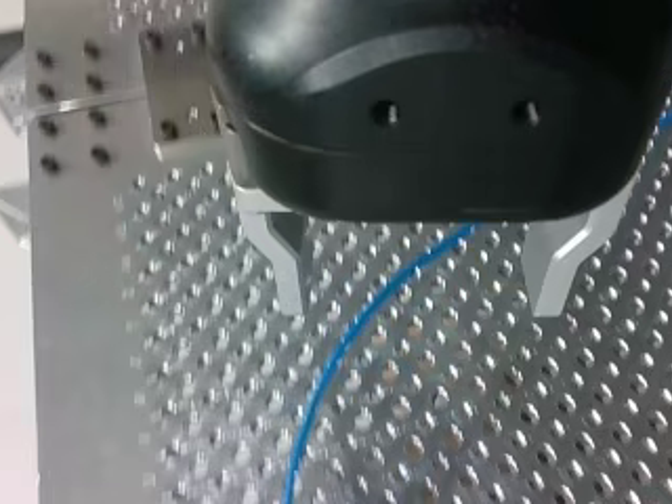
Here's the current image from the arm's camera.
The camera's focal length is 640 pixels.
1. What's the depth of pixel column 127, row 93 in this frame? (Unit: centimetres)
42.5 centimetres
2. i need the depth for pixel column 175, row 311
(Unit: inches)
13.6 inches
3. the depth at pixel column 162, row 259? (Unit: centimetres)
36.1 centimetres
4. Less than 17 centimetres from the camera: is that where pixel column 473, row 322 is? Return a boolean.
false
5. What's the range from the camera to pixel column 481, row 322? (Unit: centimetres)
33.6 centimetres
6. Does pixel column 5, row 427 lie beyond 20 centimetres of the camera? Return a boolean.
true
